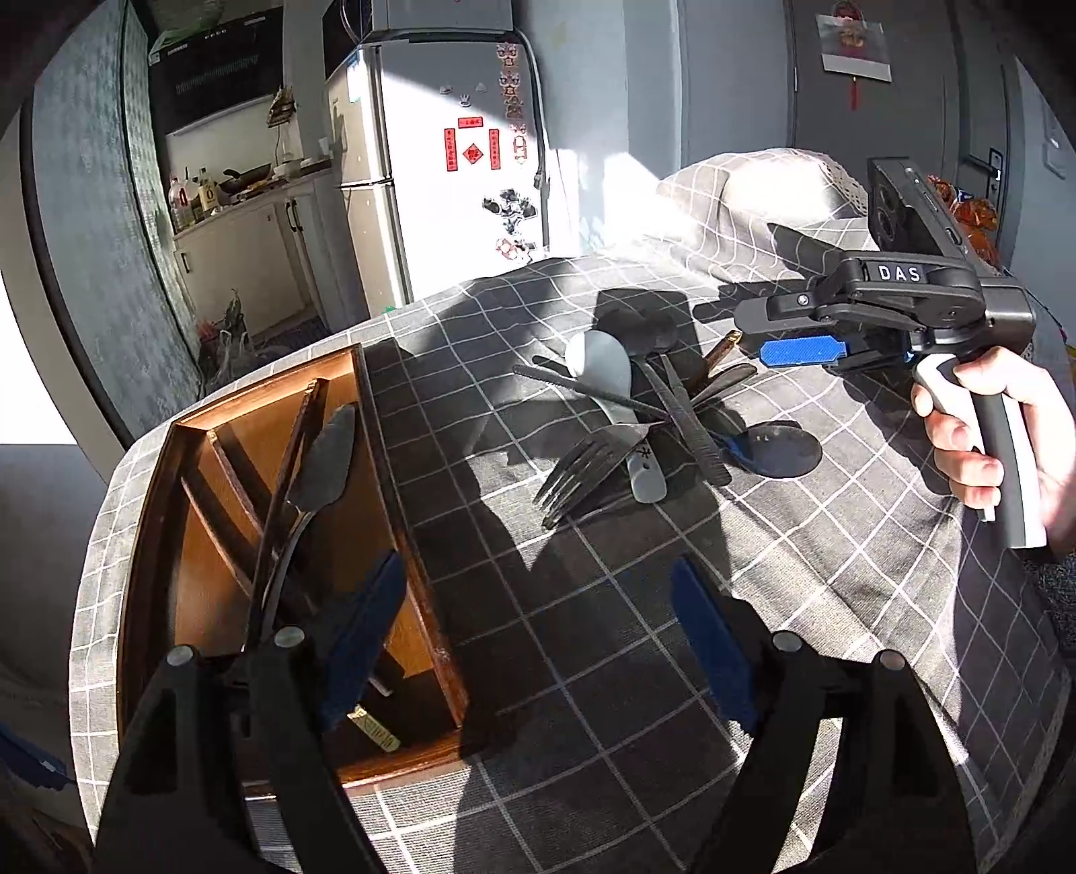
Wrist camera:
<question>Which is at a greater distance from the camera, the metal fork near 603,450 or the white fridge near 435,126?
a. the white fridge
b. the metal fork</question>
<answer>a</answer>
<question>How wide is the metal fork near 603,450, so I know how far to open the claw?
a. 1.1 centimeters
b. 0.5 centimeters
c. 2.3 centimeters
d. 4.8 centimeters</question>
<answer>c</answer>
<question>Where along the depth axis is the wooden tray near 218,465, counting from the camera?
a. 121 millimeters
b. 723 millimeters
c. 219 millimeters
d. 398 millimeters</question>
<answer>c</answer>
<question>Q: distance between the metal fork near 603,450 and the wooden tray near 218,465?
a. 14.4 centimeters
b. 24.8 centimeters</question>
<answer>b</answer>
